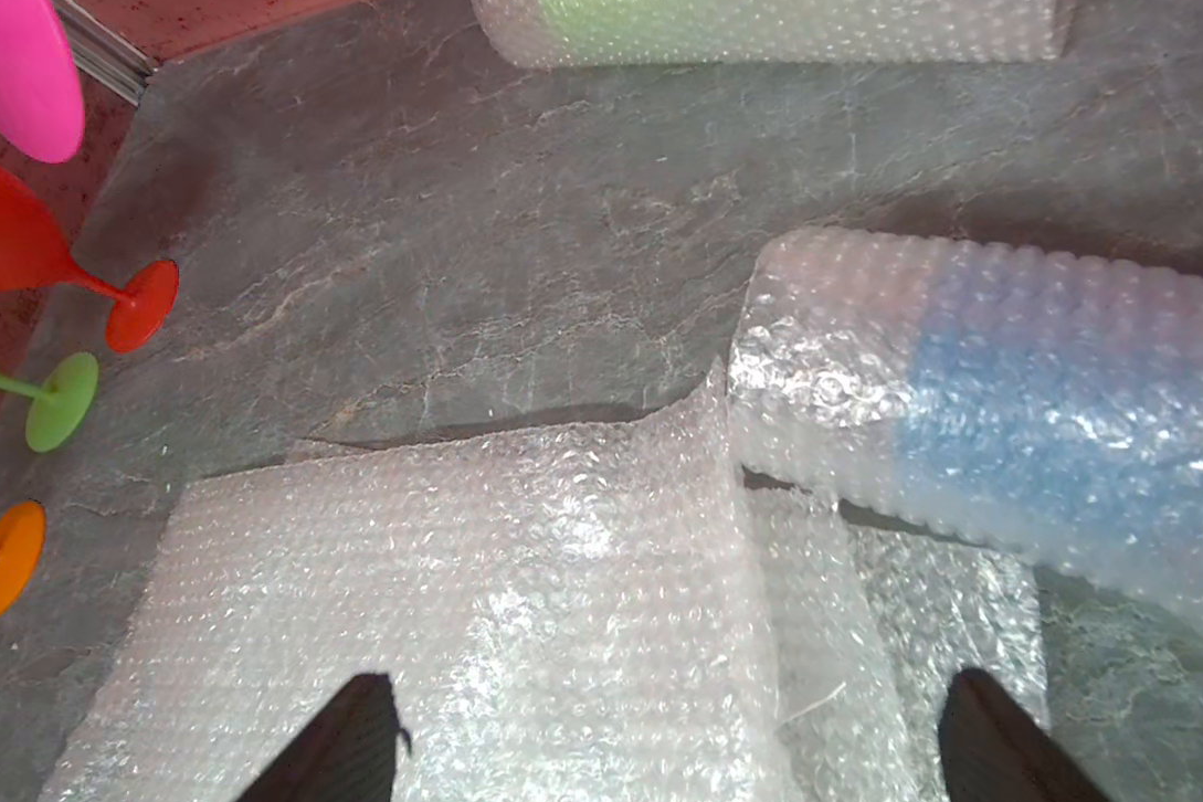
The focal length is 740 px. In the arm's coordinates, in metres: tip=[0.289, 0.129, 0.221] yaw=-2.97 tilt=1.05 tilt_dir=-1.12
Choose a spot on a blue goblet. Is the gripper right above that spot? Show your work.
Blue goblet: pixel (1045, 432)
Spot straight below the gripper: (904, 749)
Gap right in the image: about 0.058 m
Gap up in the image: about 0.072 m
Image right, in the arm's axes = (cos(yaw), sin(yaw)) = (cos(-2.97), sin(-2.97)) = (-0.985, -0.171)
Image up, in the arm's axes = (-sin(yaw), cos(yaw)) = (0.171, -0.985)
Move = gap right * image right + gap up * image up = 0.058 * (-0.985, -0.171) + 0.072 * (0.171, -0.985) = (-0.045, -0.081) m
Goal = tip + move = (0.289, 0.129) + (-0.045, -0.081) = (0.244, 0.048) m
Length of the move = sqrt((-0.045)^2 + (-0.081)^2) = 0.093 m
Lined up (within 0.02 m)? 0.093 >= 0.02, so no
